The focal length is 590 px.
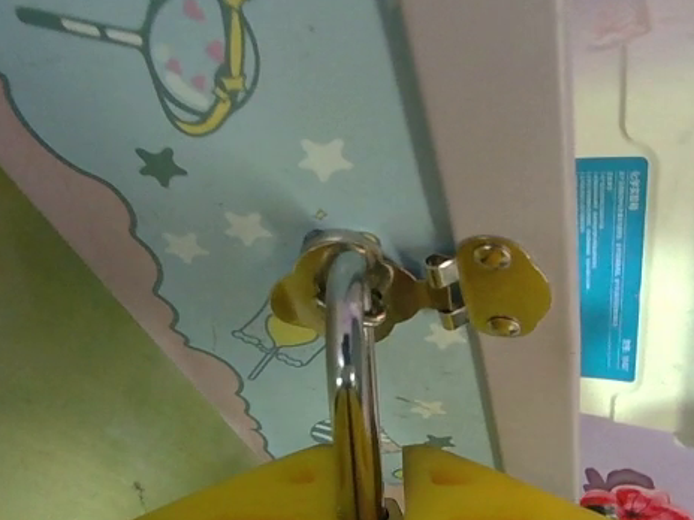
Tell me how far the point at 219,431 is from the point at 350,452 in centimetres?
8.8

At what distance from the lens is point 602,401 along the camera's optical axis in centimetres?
44.4

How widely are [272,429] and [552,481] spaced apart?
0.07 m

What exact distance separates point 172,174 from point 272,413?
0.248ft

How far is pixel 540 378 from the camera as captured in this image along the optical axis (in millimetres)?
113

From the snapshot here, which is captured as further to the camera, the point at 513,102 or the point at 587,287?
the point at 587,287

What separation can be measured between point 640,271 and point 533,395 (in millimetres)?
291

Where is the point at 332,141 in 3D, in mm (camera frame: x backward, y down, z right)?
(-74, -15, -2)

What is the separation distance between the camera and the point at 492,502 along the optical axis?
0.237ft

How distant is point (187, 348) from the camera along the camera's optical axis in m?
0.12

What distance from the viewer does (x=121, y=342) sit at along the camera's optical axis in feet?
0.40

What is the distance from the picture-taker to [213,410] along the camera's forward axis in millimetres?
152

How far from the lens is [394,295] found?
9.2 cm

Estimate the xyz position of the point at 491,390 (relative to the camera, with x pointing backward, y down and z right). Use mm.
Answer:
(-119, 27, 30)

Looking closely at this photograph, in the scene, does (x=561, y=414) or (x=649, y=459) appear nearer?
(x=561, y=414)

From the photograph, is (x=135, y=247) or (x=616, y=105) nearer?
(x=135, y=247)

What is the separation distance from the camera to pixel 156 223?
9.3 centimetres
